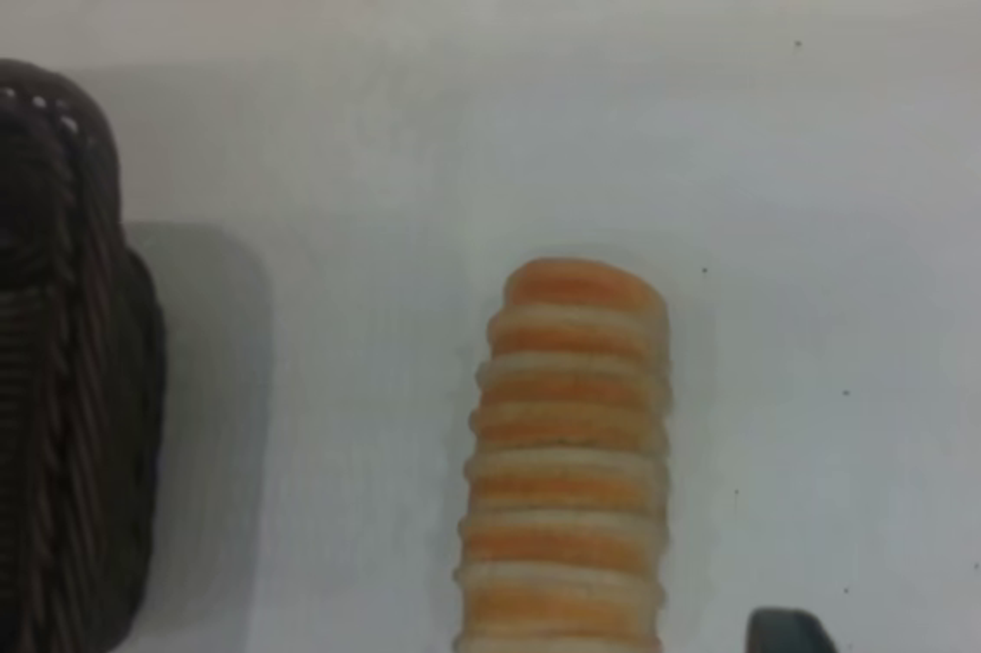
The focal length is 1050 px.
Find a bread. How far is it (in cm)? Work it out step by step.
Pixel: (565, 487)
Opposite edges: (469, 484), (668, 498)
Apparent size = sqrt((668 - 469)^2 + (498 - 484)^2) = 199 px
Real size ≈ 6.1 cm
Depth = focal length * real size / apparent size = 1050 * 6.1 / 199 = 32.2 cm
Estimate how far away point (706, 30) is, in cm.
40.3
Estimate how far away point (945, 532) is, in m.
0.337
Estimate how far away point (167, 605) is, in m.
0.352
